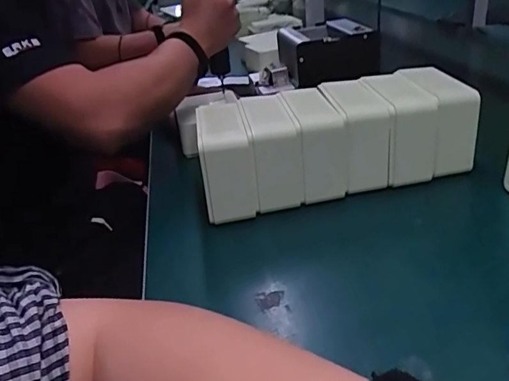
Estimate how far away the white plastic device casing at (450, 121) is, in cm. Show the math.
Opposite edges: (430, 66), (470, 170)
Actual span ≈ 14.0 cm
Span in the image = √((470 - 430)² + (170 - 66)²) = 111 px
Focal length ≈ 500 px
Depth = focal length · actual span / span in the image = 500 · 14.0 / 111 = 63.1 cm
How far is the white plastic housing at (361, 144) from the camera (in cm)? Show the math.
Opposite edges: (348, 80), (379, 188)
Actual span ≈ 14.0 cm
Span in the image = √((379 - 348)² + (188 - 80)²) = 112 px
Depth = focal length · actual span / span in the image = 500 · 14.0 / 112 = 62.5 cm
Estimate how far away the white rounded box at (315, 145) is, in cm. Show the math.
Opposite edges: (308, 89), (332, 199)
Actual span ≈ 13.9 cm
Span in the image = √((332 - 308)² + (199 - 89)²) = 113 px
Depth = focal length · actual span / span in the image = 500 · 13.9 / 113 = 61.5 cm
